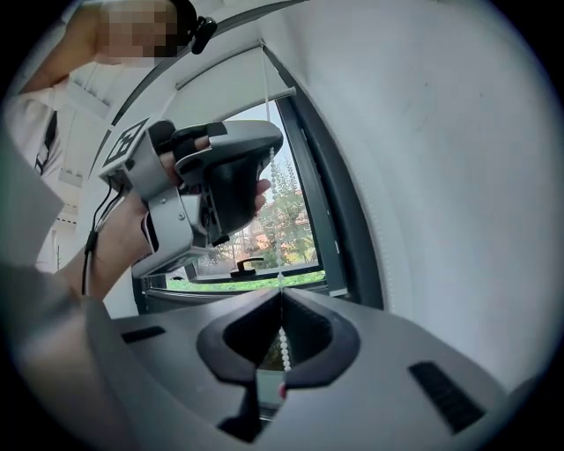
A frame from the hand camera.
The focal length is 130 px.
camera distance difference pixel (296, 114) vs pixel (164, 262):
24 centimeters
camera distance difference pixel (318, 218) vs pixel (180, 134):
16 centimeters
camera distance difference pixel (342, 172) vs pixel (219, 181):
9 centimeters
